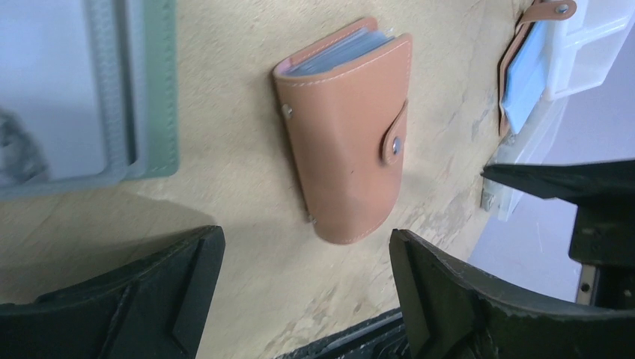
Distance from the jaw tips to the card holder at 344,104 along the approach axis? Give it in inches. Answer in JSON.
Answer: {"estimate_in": 1.3}
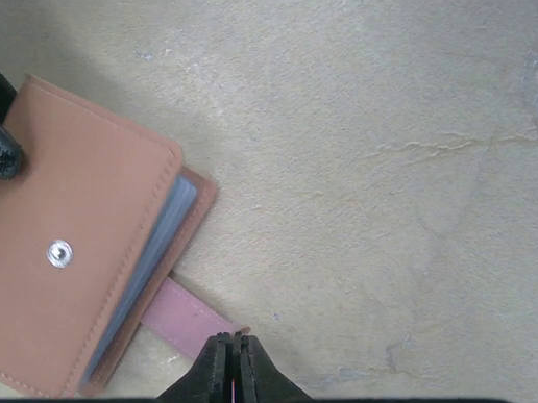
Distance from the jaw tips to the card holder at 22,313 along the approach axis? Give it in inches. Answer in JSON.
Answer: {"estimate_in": 0.5}
